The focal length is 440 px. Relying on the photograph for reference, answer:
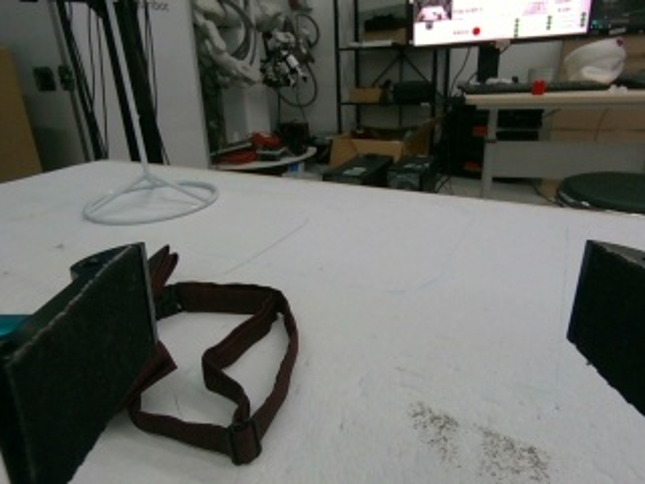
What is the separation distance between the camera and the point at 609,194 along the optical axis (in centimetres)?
99.8

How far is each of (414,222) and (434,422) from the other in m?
0.221

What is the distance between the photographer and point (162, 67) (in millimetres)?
2100

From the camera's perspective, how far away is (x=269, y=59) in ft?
9.533

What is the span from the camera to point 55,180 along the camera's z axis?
1.939 feet

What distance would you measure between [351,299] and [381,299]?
0.018m

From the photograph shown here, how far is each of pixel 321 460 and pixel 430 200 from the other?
30.7 centimetres

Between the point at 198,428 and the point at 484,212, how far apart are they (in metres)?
0.305

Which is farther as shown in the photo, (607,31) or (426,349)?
(607,31)

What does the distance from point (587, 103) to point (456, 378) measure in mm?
1320

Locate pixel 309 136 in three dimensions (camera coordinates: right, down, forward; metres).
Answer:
(-0.106, -0.854, 3.532)

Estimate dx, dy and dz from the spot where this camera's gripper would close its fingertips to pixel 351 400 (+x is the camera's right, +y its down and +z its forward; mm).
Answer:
(6, 59, 73)

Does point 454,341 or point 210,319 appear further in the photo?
point 210,319

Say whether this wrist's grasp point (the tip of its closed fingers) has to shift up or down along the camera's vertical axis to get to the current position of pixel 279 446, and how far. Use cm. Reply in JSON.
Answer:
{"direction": "down", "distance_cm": 6.9}

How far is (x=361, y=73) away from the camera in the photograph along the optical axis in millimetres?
3213

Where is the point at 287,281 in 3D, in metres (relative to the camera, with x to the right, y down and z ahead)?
(-0.023, 0.026, 0.288)

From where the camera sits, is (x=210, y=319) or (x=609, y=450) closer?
(x=609, y=450)

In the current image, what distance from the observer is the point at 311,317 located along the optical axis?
0.807 ft

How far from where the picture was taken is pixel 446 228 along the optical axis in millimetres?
356

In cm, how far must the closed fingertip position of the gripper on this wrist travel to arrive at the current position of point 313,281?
17.5

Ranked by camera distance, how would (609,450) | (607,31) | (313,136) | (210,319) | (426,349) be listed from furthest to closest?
(313,136) → (607,31) → (210,319) → (426,349) → (609,450)

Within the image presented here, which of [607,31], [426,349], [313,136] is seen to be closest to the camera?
[426,349]

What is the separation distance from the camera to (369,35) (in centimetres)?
300.3

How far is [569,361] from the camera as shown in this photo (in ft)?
0.658

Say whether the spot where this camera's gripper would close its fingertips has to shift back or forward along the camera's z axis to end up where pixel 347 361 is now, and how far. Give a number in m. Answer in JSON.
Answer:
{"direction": "forward", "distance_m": 0.097}

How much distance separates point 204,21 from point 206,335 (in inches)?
106.55

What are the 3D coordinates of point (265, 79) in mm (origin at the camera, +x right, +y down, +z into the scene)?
(-385, -1087, 2919)
